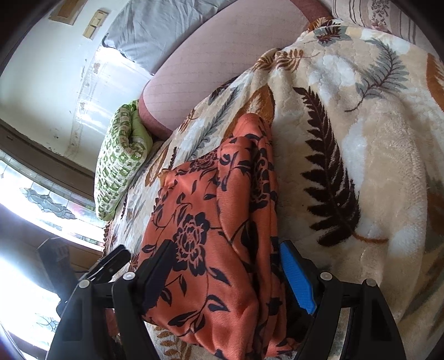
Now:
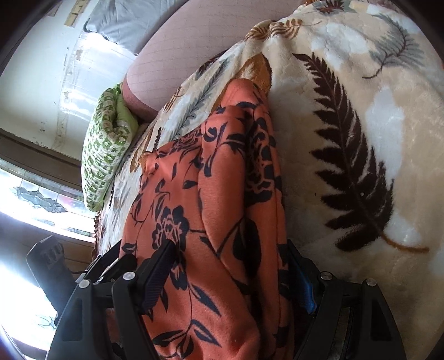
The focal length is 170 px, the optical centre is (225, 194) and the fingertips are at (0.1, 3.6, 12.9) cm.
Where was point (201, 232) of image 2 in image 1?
[219, 228]
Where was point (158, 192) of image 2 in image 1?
[180, 203]
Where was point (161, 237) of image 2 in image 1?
[182, 238]
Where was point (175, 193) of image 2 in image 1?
[196, 203]
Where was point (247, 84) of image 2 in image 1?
[254, 119]
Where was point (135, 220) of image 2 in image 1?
[157, 225]
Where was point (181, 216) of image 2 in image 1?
[203, 219]
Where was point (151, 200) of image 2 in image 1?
[173, 209]
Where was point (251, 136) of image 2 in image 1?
[256, 162]
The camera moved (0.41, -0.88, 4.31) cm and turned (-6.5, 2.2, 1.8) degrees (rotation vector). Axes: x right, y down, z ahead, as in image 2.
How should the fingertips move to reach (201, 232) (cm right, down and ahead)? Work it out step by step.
In image 1: (219, 228)
Lens distortion: small
With the camera's turn undone = (219, 228) rotated by (6.5, -2.2, -1.8) degrees = (213, 209)
Parallax in y = 209 − 232 = -23 px
Pixels from centre = 209 − 194 = 15 px
Depth = (focal length × move down − pixels from centre × move ahead) / parallax = (170 × (-0.88) − 15 × 4.31) / (-23) = (-149.6 − 64.65) / (-23) = -214.25 / (-23) = 9.3 cm
Right of the camera = (x − centre x) × depth / focal length = (201 − 225) × 9.3 / 170 = -1.3 cm
Down from the camera = (y − centre y) × depth / focal length = (232 − 194) × 9.3 / 170 = 2.1 cm
From the fingertips = (right, down, depth) − fingertips = (-1.3, 2.1, 9.3) − (0.1, 3.6, 12.9) = (-1.4, -1.5, -3.6) cm
Between the fingers? no
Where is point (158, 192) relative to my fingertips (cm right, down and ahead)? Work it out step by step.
In image 1: (180, 203)
Lens distortion: too large to triangulate
Depth by eye ≈ 17.7 cm
Right of the camera ≈ -7.3 cm
Down from the camera ≈ -0.2 cm
From the fingertips = (right, down, depth) − fingertips = (-7.3, -0.2, 17.7) − (0.1, 3.6, 12.9) = (-7.4, -3.8, 4.8) cm
Between the fingers? no
